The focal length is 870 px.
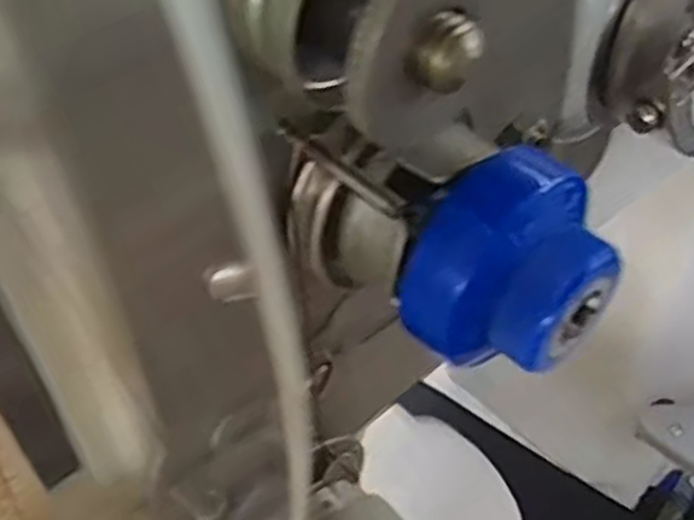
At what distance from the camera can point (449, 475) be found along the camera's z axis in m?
0.47

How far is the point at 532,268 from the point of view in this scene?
0.264ft

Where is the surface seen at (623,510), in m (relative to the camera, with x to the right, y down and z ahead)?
(0.154, 0.140, 0.463)

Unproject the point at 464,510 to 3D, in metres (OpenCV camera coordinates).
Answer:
(0.065, 0.137, 0.459)

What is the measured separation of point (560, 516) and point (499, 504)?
0.111 feet

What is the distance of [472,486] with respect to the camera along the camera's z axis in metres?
0.47

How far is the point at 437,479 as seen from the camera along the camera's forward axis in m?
0.47

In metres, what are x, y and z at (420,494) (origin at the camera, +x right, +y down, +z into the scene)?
(0.042, 0.130, 0.467)

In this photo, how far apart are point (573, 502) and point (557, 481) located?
1.4 cm

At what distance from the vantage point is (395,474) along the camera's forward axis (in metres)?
0.47

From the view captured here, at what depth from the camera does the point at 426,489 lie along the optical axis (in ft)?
1.54

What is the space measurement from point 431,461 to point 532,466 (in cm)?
5.8

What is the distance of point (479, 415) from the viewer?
50.8 centimetres

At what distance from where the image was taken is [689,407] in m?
0.40

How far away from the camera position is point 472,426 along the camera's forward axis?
1.630 ft
